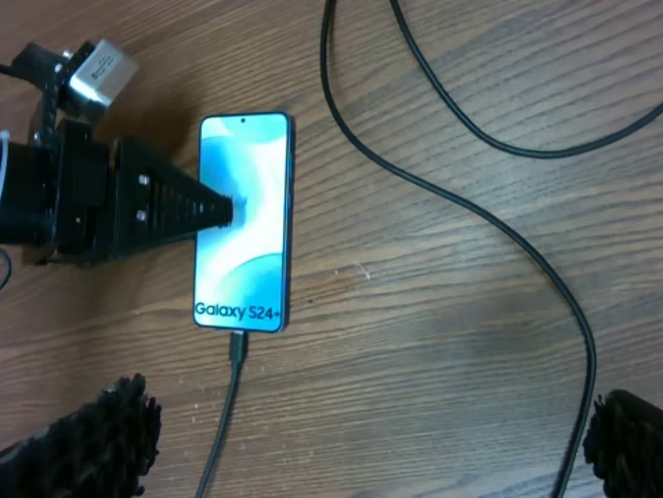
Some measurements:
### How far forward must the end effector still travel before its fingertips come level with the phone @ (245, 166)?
Approximately 248 mm.

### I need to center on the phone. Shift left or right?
Pretty sure it's left.

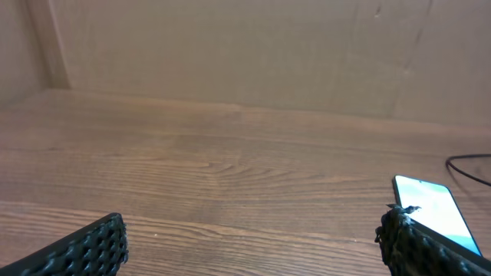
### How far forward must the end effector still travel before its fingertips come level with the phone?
Approximately 218 mm.

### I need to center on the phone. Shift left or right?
Pretty sure it's right.

